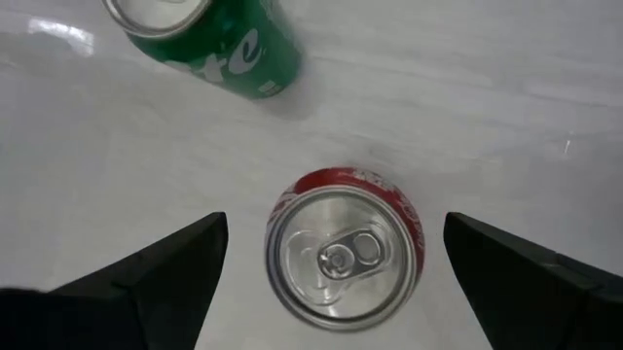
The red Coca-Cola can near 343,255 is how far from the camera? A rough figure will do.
The z-distance from the camera to the red Coca-Cola can near 343,255 is 119 mm.
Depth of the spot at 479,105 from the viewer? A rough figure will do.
The z-distance from the camera to the spot at 479,105 is 218 mm.
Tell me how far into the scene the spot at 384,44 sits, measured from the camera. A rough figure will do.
The distance from the camera to the spot at 384,44 is 227 mm.
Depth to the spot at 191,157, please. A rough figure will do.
In this image, the depth of the spot at 191,157 is roughly 264 mm.
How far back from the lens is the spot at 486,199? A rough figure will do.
From the lens, the spot at 486,199 is about 221 mm away.
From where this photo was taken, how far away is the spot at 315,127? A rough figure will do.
The spot at 315,127 lies at roughly 241 mm from the camera.
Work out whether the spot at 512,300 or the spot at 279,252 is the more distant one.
Between the spot at 512,300 and the spot at 279,252, the one lying at greater depth is the spot at 279,252.
